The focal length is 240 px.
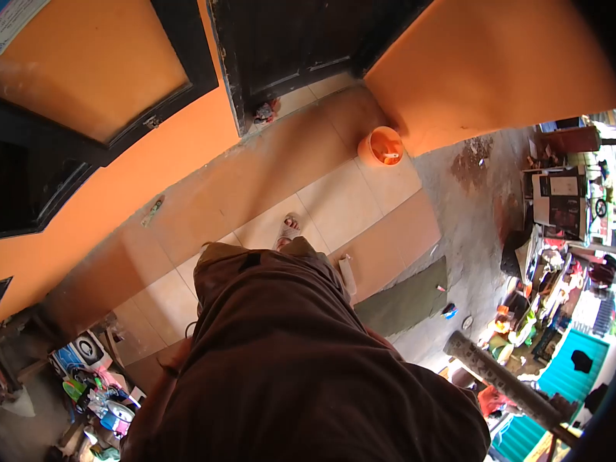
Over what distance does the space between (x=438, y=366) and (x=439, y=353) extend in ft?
0.676

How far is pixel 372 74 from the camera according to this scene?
3.832 ft

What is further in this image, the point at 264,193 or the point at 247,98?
the point at 264,193

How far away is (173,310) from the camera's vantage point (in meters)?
1.158

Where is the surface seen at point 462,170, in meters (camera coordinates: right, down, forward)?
(1.199, -0.444, 1.495)

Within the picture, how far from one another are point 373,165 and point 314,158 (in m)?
0.340

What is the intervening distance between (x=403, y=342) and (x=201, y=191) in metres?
1.781

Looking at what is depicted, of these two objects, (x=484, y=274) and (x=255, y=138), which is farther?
(x=484, y=274)

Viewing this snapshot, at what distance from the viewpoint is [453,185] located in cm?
149.5

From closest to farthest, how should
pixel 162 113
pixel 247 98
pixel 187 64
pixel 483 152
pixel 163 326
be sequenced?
pixel 187 64 → pixel 162 113 → pixel 247 98 → pixel 163 326 → pixel 483 152

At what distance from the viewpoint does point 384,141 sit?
1.247 meters

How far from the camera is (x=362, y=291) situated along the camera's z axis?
144.1 centimetres

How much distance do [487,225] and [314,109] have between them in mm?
1753

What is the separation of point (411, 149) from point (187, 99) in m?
1.382

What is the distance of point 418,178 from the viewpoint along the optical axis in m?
1.432

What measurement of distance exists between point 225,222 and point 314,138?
2.249ft

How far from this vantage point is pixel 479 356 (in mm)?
1481

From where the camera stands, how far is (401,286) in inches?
59.25

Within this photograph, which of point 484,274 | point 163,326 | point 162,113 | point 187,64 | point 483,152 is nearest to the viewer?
point 187,64

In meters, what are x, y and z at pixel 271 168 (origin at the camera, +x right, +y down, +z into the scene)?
(-0.194, -0.338, 1.249)

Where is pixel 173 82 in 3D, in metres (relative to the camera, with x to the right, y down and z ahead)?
(-0.310, -0.355, 0.414)

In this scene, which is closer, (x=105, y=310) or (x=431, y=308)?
(x=105, y=310)

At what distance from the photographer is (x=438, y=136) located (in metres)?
1.112
